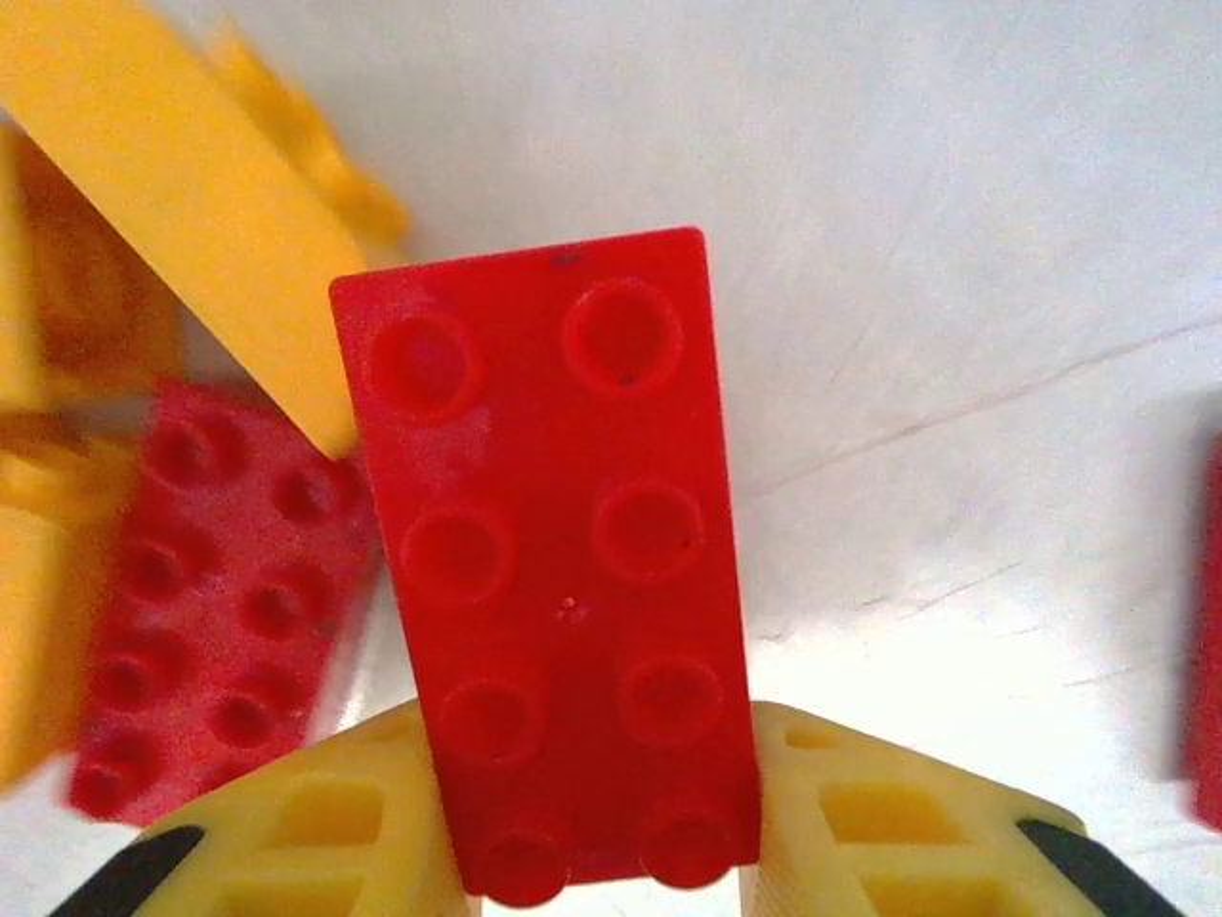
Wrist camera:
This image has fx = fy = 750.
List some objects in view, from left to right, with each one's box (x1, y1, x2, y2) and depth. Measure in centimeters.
1. yellow toy brick: [0, 416, 134, 787]; 8.9 cm
2. yellow toy brick: [0, 0, 386, 455]; 7.9 cm
3. yellow toy brick: [0, 124, 181, 411]; 9.2 cm

